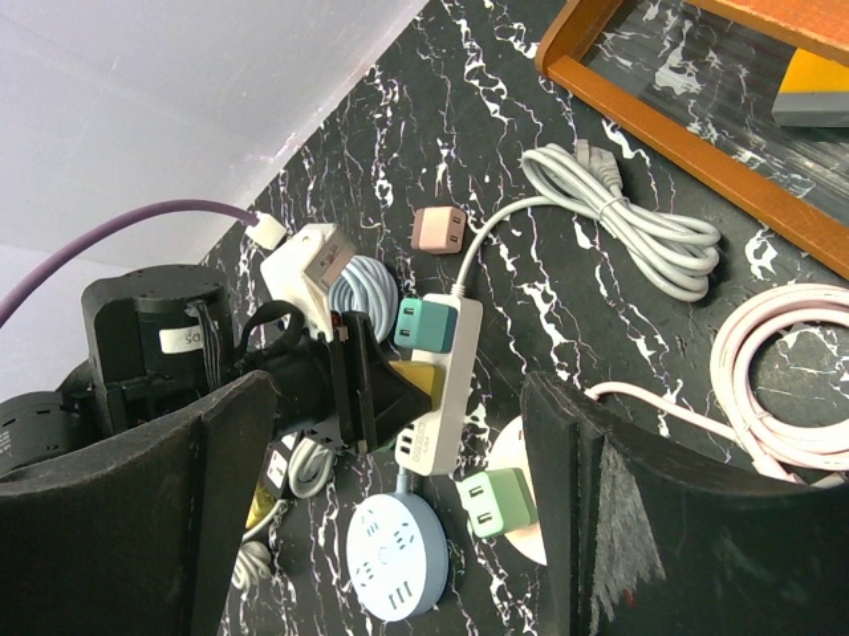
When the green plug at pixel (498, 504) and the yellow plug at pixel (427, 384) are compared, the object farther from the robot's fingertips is the yellow plug.
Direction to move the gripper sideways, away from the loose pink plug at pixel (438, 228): left.
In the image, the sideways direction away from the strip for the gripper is left.
